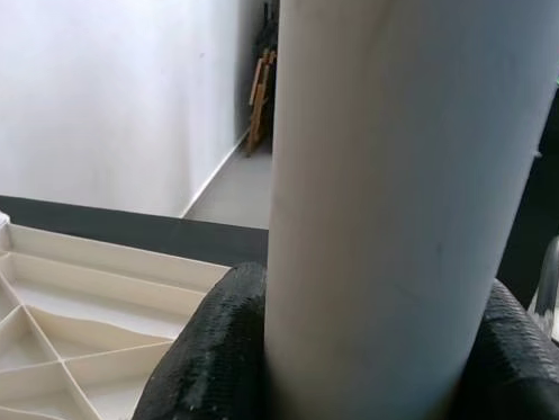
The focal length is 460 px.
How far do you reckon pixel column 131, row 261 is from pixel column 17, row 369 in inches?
6.5 inches
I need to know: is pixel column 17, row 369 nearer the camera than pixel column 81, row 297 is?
Yes
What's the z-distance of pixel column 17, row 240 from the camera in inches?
21.5 inches
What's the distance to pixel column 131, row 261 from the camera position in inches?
20.1 inches
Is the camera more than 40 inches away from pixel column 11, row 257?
No
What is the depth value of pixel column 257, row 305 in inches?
2.9 inches
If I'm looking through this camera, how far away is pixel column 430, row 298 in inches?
2.1 inches
